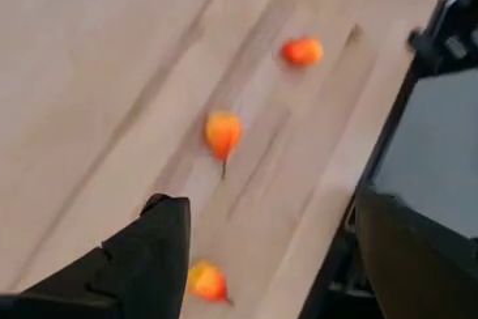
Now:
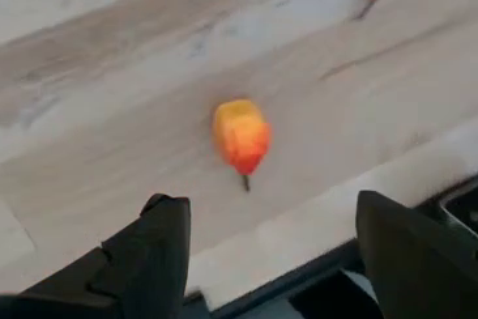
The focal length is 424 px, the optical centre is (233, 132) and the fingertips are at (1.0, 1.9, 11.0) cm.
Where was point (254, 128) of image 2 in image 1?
[211, 274]
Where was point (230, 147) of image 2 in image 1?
[205, 295]
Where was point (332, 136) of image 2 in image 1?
[257, 239]
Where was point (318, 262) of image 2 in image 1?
[305, 308]
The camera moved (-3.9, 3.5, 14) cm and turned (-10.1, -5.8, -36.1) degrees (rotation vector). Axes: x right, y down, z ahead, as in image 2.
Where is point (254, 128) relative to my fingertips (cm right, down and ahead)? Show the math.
Match in image 1: (211, 274)
Lens distortion: small
Corrected for the turn = (211, 274) rotated by (10.1, 5.8, 36.1) degrees = (198, 173)
Disparity in x = 198 - 254 = -56 px
Pixels from centre = 198 - 233 = -35 px
Depth = (focal length * move right - pixels from centre * move ahead) / disparity = (424 * (-3.9) - (-35) * 14) / (-56) = (-1653.6 - (-490)) / (-56) = -1163.6 / (-56) = 20.8 cm
Right of the camera = (x - centre x) * depth / focal length = (254 - 233) * 20.8 / 424 = 1.0 cm
Down from the camera = (y - centre y) * depth / focal length = (128 - 132) * 20.8 / 424 = -0.2 cm
From the fingertips = (right, down, depth) - fingertips = (1.0, -0.2, 20.8) - (1.0, 1.9, 11.0) = (0.0, -2.1, 9.8) cm
Between the fingers? no
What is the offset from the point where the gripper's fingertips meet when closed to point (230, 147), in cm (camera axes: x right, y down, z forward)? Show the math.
Match in image 1: (205, 295)
Lens distortion: small
Corrected for the turn = (205, 295) rotated by (10.1, 5.8, 36.1) degrees = (182, 185)
Disparity in x = 182 - 230 = -48 px
Pixels from centre = 182 - 233 = -51 px
Depth = (focal length * move right - pixels from centre * move ahead) / disparity = (424 * (-3.9) - (-51) * 14) / (-48) = (-1653.6 - (-714)) / (-48) = -939.6 / (-48) = 19.6 cm
Right of the camera = (x - centre x) * depth / focal length = (230 - 233) * 19.6 / 424 = -0.1 cm
Down from the camera = (y - centre y) * depth / focal length = (147 - 132) * 19.6 / 424 = 0.7 cm
From the fingertips = (right, down, depth) - fingertips = (-0.1, 0.7, 19.6) - (1.0, 1.9, 11.0) = (-1.1, -1.2, 8.6) cm
Between the fingers? no
